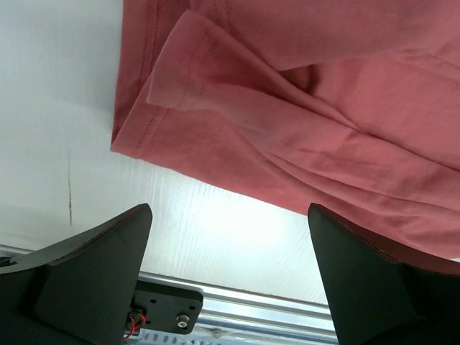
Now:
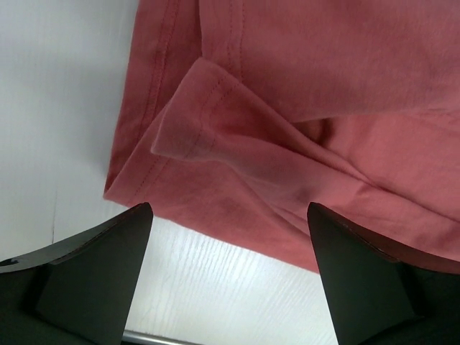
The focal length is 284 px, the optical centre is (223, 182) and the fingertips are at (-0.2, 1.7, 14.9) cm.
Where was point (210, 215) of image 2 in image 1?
[208, 164]
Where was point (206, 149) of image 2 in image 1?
[196, 98]
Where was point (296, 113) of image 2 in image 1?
[281, 61]
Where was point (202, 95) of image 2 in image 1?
[190, 47]
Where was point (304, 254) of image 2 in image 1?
[297, 199]
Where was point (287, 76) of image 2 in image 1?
[270, 24]
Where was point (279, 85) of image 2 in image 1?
[264, 33]
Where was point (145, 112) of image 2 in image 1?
[142, 68]
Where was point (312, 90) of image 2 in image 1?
[294, 38]
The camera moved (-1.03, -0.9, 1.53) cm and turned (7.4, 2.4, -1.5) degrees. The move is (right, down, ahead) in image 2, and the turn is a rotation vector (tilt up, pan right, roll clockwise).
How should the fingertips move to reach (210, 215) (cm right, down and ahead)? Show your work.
Match in image 1: (208, 164)
Lens distortion: small
Without the rotation = (208, 164) rotated by (-7.4, -2.4, 1.5) degrees = (196, 200)
Disparity in y = 200 - 215 = -15 px
Pixels from centre = 200 - 182 = 18 px
Depth = (focal length * move down - pixels from centre * move ahead) / disparity = (284 * (-0.9) - 18 * 1.53) / (-15) = (-255.6 - 27.54) / (-15) = -283.14 / (-15) = 18.9 cm
Right of the camera = (x - centre x) * depth / focal length = (210 - 223) * 18.9 / 284 = -0.9 cm
Down from the camera = (y - centre y) * depth / focal length = (215 - 182) * 18.9 / 284 = 2.2 cm
From the fingertips = (right, down, depth) - fingertips = (-0.9, 2.2, 18.9) - (-0.2, 1.7, 14.9) = (-0.7, 0.5, 4.0) cm
Between the fingers? no
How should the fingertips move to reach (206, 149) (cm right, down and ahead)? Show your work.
Match in image 1: (196, 98)
Lens distortion: small
Without the rotation = (196, 98) rotated by (-7.4, -2.4, 1.5) degrees = (187, 136)
Disparity in x = 187 - 206 = -19 px
Pixels from centre = 187 - 223 = -36 px
Depth = (focal length * move right - pixels from centre * move ahead) / disparity = (284 * (-1.03) - (-36) * 1.53) / (-19) = (-292.52 - (-55.08)) / (-19) = -237.44 / (-19) = 12.5 cm
Right of the camera = (x - centre x) * depth / focal length = (206 - 223) * 12.5 / 284 = -0.7 cm
Down from the camera = (y - centre y) * depth / focal length = (149 - 182) * 12.5 / 284 = -1.5 cm
From the fingertips = (right, down, depth) - fingertips = (-0.7, -1.5, 12.5) - (-0.2, 1.7, 14.9) = (-0.5, -3.2, -2.4) cm
Between the fingers? no
